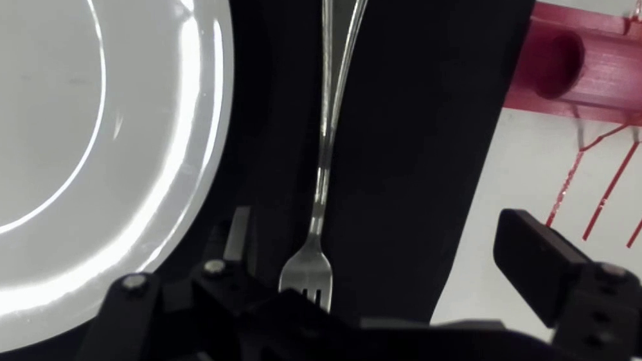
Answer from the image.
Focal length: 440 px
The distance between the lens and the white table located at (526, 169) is 8.6 inches.
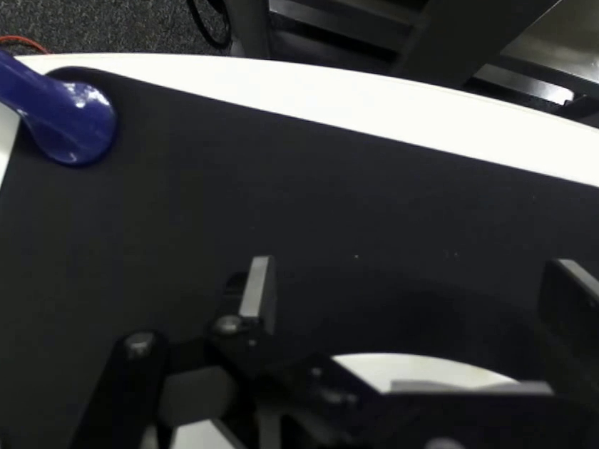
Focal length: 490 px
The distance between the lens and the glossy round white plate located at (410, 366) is 6.8 inches.
